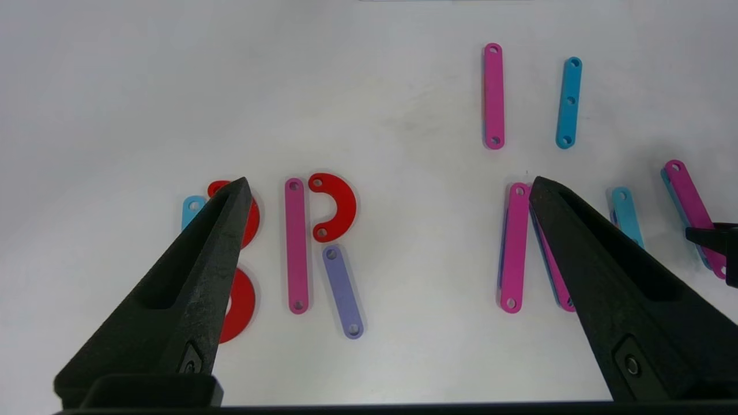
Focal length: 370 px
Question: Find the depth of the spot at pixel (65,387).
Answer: 61 mm

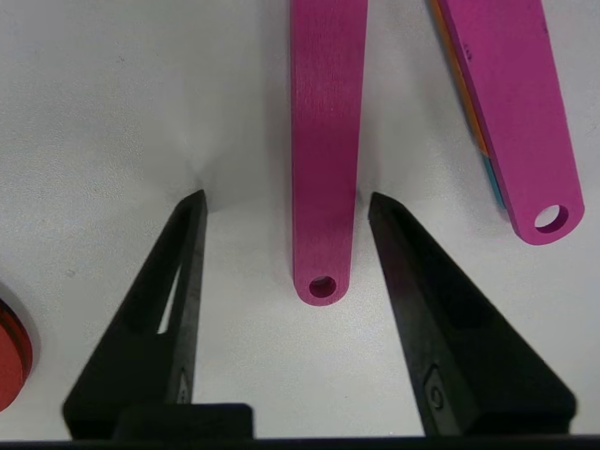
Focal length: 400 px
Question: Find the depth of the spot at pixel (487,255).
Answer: 144 mm

